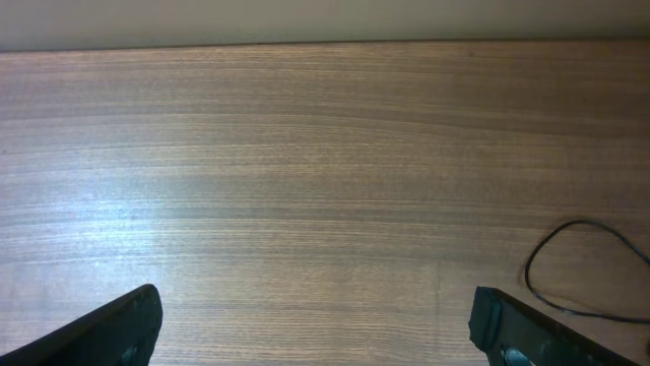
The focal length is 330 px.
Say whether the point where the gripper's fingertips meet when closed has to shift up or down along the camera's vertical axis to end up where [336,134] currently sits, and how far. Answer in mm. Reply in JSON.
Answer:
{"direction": "up", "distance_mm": 94}

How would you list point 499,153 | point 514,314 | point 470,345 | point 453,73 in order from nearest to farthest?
point 514,314, point 470,345, point 499,153, point 453,73

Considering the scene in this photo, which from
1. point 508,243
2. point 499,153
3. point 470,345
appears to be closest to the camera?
point 470,345

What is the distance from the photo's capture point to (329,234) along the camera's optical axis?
382 mm

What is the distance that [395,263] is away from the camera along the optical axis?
372 mm

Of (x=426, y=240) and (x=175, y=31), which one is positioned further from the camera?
(x=175, y=31)

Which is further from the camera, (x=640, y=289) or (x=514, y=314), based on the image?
(x=640, y=289)

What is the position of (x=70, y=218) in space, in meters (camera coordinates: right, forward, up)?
(-0.301, 0.391, -0.043)

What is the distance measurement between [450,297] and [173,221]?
0.329 m

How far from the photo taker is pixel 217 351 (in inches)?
13.93

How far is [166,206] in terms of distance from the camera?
1.287 feet

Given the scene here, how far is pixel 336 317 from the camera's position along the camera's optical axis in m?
0.360

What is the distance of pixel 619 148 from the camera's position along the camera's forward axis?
40.0 centimetres

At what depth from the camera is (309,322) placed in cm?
35.9

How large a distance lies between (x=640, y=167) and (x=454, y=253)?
255 mm

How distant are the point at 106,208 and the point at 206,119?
6.34 inches

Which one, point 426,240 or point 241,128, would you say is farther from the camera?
point 241,128

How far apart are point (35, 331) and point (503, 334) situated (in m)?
0.476

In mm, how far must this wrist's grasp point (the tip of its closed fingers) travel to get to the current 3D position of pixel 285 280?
288

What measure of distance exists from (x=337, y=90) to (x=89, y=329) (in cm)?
39.3

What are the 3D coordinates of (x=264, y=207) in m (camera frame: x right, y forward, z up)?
(-0.068, 0.390, -0.030)

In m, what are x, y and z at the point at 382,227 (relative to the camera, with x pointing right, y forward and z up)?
(0.070, 0.383, -0.052)

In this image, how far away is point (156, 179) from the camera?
0.400m

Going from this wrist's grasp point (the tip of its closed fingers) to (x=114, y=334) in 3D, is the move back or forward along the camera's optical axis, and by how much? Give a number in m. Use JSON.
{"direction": "back", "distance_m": 0.021}

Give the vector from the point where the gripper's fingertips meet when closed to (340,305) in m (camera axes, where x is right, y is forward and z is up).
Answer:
(0.021, 0.268, -0.101)

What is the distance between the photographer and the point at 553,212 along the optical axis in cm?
38.3

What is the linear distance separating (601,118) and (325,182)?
35.7 centimetres
